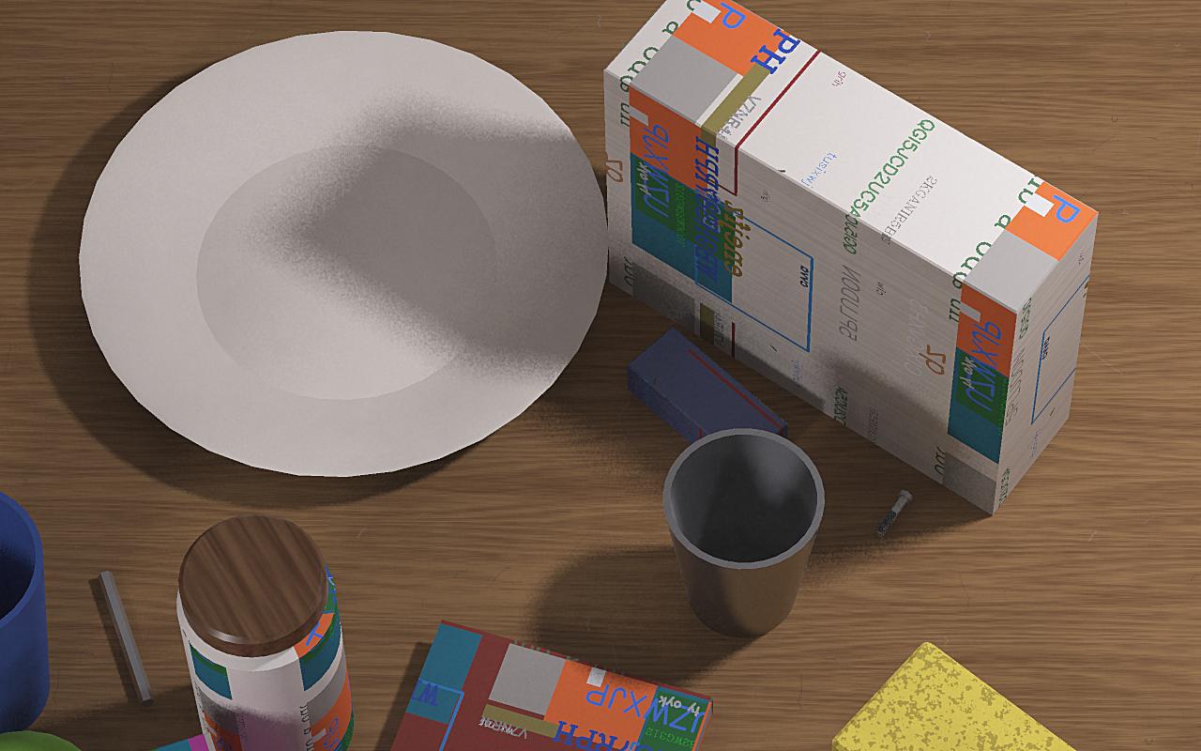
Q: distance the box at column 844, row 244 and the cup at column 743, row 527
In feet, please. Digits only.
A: 0.5
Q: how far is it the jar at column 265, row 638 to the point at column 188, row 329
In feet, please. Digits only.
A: 0.9
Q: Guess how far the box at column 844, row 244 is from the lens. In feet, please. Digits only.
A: 5.8
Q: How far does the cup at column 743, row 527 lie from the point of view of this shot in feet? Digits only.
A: 6.1
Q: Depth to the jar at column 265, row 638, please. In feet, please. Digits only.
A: 5.6
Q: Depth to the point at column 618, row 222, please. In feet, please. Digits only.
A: 6.2
